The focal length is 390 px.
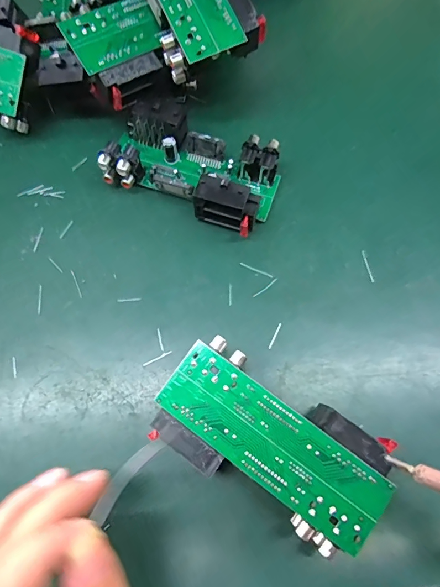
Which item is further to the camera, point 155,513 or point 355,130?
point 355,130

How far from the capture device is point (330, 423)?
205 millimetres

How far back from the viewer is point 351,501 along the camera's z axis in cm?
19.6

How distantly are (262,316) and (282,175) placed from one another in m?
0.111

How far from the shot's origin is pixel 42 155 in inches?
11.82

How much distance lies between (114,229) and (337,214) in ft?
0.524

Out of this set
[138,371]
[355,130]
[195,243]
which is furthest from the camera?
[355,130]

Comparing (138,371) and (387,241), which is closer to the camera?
(138,371)

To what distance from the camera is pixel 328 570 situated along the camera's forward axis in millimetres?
208

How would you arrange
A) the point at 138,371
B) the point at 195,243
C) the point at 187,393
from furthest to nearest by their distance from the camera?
the point at 195,243
the point at 138,371
the point at 187,393

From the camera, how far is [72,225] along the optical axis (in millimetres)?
279

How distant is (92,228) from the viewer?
27.8cm

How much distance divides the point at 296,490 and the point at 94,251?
19.4cm

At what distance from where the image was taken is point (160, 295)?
0.260 metres

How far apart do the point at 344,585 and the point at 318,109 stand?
327mm

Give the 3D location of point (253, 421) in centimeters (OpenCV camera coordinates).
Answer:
(1.8, 6.7, 20.5)

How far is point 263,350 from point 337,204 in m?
0.122

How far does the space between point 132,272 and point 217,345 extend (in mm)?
87

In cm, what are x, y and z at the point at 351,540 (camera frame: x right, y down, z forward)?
(6.4, 12.0, 19.1)

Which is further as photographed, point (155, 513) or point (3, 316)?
point (3, 316)

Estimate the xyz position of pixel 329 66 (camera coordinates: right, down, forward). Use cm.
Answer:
(9.6, -19.9, 34.5)

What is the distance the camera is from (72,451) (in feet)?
0.762

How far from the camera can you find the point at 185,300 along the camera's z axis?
10.16 inches
